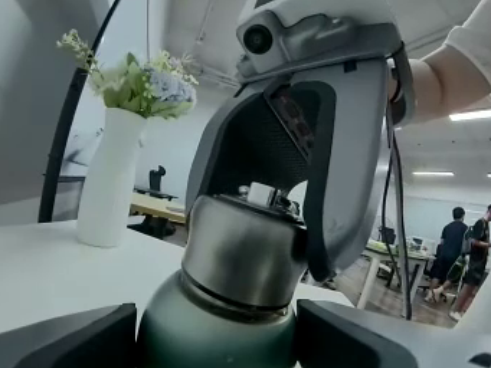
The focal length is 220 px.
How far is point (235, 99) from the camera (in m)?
0.14
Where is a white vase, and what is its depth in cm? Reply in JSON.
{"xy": [110, 180], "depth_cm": 34.7}
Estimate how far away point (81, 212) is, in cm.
34.5
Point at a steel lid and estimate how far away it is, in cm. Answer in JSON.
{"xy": [242, 253], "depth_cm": 7.8}
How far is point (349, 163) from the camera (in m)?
0.07
